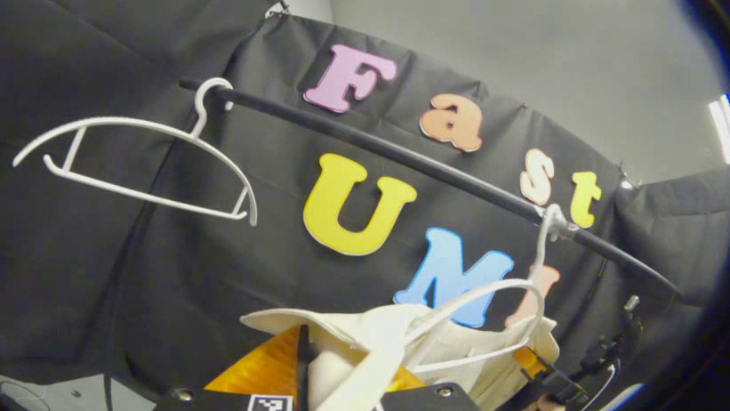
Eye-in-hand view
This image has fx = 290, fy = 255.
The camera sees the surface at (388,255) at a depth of 91.4 centimeters.
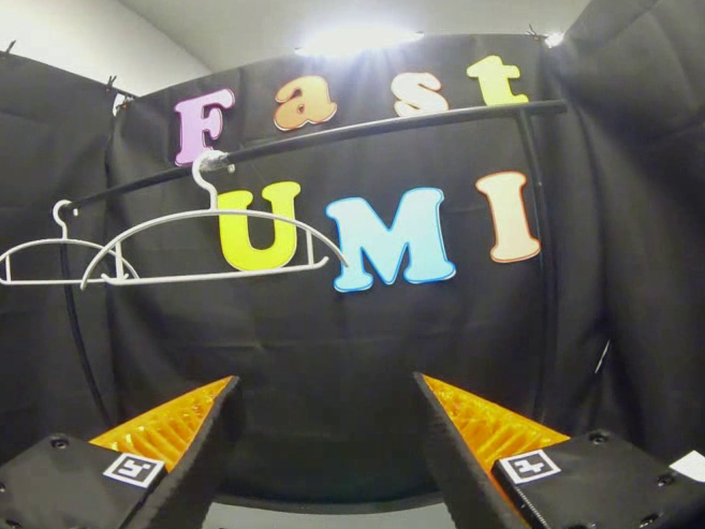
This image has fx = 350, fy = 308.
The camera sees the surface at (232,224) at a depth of 103.9 centimeters.
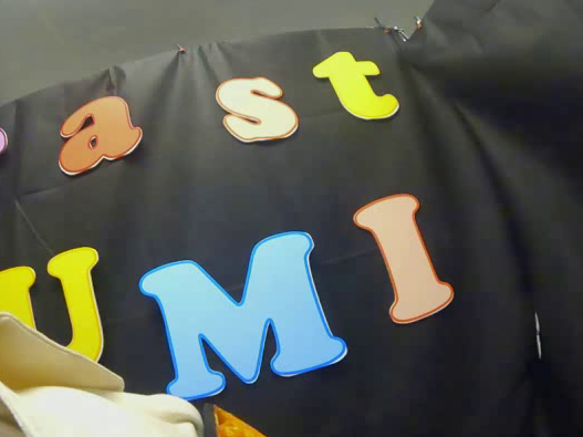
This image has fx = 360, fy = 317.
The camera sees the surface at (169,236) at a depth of 66.6 centimeters.
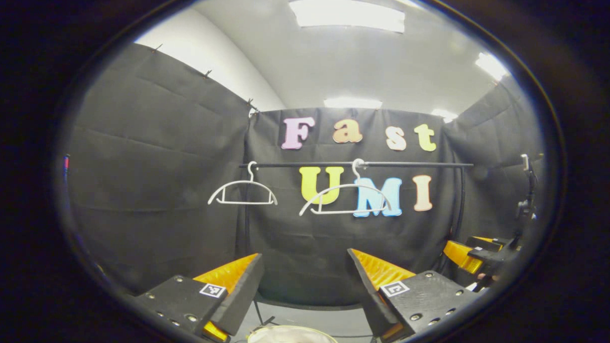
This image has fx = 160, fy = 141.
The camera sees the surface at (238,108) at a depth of 136.6 centimeters.
